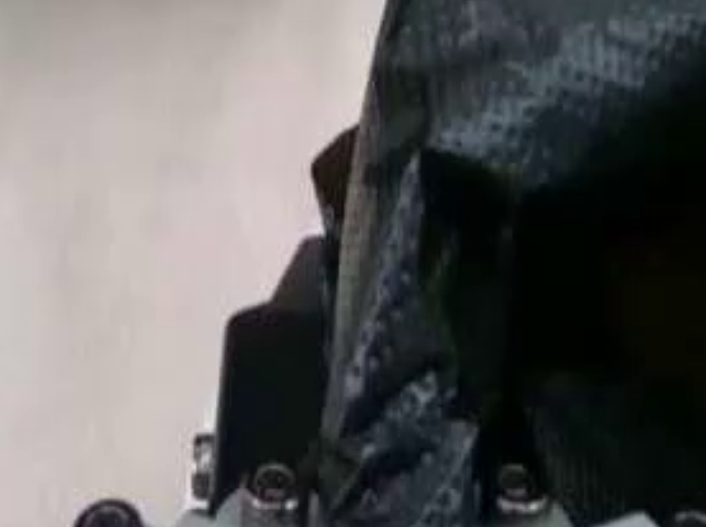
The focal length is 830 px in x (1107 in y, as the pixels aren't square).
How far is pixel x=44, y=464 from where the picture was taken? -> 18.6 inches.
Along the viewing direction, how far away is pixel x=26, y=227? -> 16.1 inches.
depth from camera for pixel x=85, y=360 -> 18.0 inches.
Depth estimate for pixel x=322, y=72, please. -> 18.0 inches.
